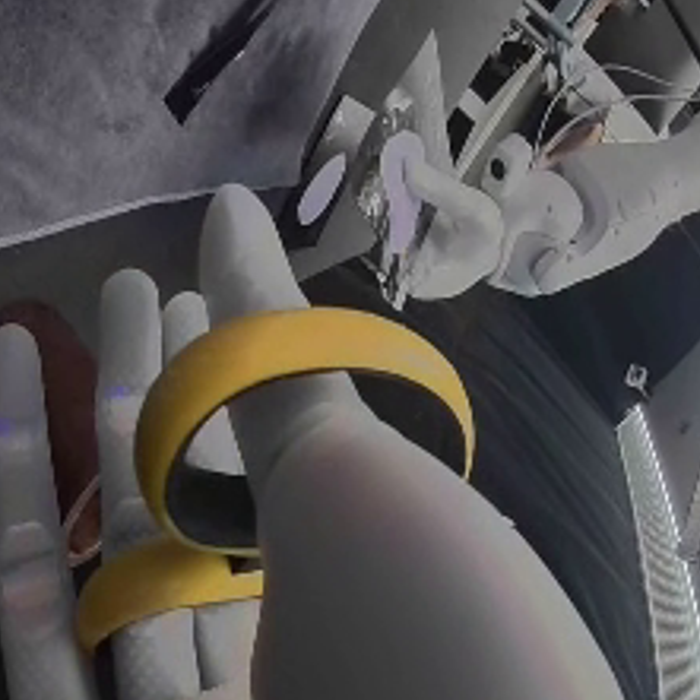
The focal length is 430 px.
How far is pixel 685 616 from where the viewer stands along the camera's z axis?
1.32 metres

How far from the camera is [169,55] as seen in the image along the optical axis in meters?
0.22

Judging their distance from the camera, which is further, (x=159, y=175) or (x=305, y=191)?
(x=305, y=191)

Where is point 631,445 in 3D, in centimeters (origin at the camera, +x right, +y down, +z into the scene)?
(183.4, 41.6, 237.7)

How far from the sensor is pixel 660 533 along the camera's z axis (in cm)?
172.4

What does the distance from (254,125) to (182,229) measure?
3.46 inches

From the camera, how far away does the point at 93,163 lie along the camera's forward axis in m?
0.21

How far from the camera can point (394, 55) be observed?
447mm

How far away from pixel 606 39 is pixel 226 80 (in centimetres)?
150.3

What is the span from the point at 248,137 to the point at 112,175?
0.415ft

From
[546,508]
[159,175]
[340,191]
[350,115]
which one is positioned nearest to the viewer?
[159,175]

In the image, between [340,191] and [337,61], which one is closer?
[337,61]

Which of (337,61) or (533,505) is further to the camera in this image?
(533,505)

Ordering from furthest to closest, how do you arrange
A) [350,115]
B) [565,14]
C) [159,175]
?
1. [565,14]
2. [350,115]
3. [159,175]

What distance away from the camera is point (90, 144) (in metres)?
0.20

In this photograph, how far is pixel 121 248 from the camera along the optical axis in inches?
10.88

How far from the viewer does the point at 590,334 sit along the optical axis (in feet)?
8.96

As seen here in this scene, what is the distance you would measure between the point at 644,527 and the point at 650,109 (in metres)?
1.62

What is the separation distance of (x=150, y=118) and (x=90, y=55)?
2.36 inches

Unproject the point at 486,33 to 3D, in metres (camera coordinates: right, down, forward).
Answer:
(0.215, -0.420, 0.623)

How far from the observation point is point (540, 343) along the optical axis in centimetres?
248.1

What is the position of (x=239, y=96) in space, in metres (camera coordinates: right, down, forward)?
(-0.078, -0.150, 0.291)
